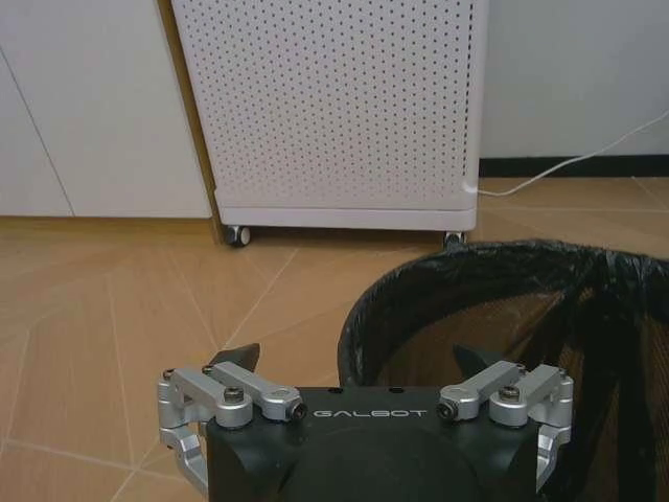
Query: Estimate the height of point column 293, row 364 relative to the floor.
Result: 0.000 meters.
